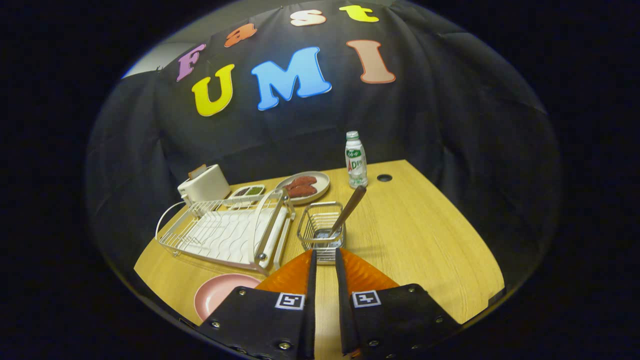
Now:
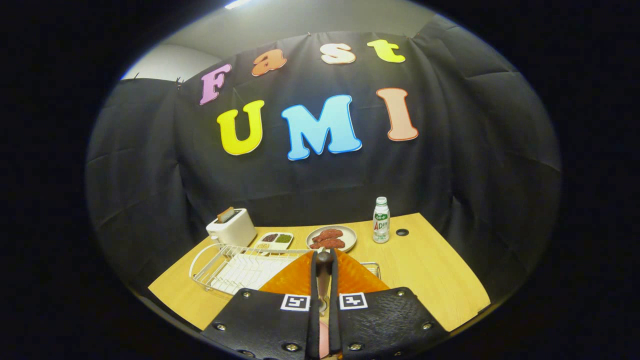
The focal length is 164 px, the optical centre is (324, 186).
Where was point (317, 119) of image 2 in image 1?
[285, 70]
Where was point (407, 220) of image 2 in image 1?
[391, 166]
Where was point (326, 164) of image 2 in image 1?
[296, 110]
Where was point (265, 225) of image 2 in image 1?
[240, 182]
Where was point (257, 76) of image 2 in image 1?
[229, 47]
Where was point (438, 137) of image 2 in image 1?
[420, 85]
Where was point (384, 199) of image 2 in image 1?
[354, 132]
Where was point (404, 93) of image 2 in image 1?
[377, 44]
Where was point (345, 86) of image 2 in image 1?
[315, 41]
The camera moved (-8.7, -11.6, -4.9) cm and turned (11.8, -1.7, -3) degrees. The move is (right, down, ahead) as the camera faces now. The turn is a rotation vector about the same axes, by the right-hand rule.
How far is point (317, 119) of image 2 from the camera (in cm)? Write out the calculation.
Same point in image 1: (285, 70)
Lens distortion: too large to triangulate
Depth ≈ 64.9 cm
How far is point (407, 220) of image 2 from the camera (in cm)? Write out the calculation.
Same point in image 1: (391, 166)
Lens distortion: too large to triangulate
Depth ≈ 64.4 cm
